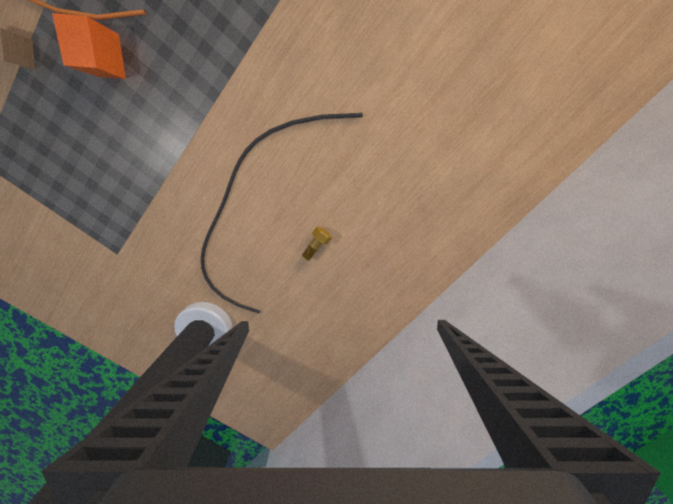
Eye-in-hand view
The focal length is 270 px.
From the lens, the block at (89, 46) is about 296 millimeters away.
The bolt at (316, 242) has a depth from the camera of 392 millimeters.
Between point (619, 318) and point (394, 342), the one that comes first in depth is point (619, 318).
From the camera's viewpoint, the farther of point (470, 144) and point (53, 422) is point (53, 422).
